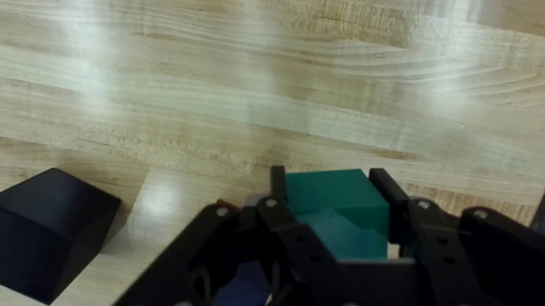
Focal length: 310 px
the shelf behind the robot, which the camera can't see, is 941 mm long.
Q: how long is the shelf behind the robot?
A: the shelf behind the robot is 941 mm long.
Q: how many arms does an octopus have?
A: an octopus has eight arms.
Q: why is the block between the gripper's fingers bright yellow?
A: it isn't yellow, the block between the fingers is teal-green.
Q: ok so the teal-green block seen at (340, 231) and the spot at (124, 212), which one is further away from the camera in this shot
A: the spot at (124, 212)
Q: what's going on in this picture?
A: a black gripper is around a block above a light surface, with another block sitting off to the left.
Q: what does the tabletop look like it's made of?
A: wood, or a wood-look laminate
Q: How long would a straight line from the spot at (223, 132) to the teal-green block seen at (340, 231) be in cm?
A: about 15.7 centimeters
